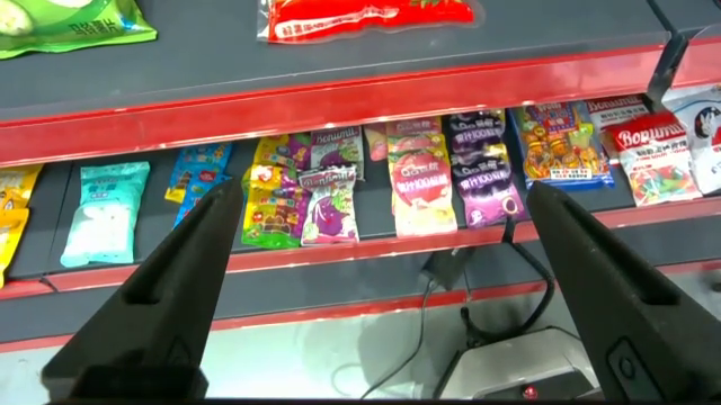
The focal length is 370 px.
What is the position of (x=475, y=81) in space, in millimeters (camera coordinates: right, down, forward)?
(95, -107, 308)

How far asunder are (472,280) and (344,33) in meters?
0.877

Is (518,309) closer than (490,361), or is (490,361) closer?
(490,361)

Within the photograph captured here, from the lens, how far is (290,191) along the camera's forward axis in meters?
0.721

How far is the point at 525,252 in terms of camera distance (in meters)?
1.062

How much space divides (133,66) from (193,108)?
7.3 centimetres

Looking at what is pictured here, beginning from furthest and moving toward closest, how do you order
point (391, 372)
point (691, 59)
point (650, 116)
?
point (391, 372)
point (650, 116)
point (691, 59)

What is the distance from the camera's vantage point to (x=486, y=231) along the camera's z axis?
26.94 inches

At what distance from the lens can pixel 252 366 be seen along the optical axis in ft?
3.522

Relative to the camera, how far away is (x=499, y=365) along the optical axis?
87.1cm

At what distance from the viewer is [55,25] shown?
316 mm

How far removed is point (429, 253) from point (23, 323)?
1.141 meters

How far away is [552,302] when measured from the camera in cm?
107.7

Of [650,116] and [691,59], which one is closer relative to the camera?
[691,59]

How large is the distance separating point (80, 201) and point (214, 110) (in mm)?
663

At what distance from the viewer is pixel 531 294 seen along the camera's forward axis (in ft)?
3.550

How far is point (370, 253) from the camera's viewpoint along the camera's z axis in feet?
2.309

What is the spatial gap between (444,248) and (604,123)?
0.405 m

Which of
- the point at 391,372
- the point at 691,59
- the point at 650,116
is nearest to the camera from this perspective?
the point at 691,59

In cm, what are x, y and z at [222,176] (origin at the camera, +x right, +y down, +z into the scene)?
(-27.7, -6.8, 73.9)

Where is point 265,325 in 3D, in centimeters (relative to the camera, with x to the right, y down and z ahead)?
(-28.4, 34.2, 109.7)

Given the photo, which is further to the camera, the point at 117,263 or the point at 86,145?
the point at 117,263

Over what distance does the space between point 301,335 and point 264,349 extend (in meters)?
0.115
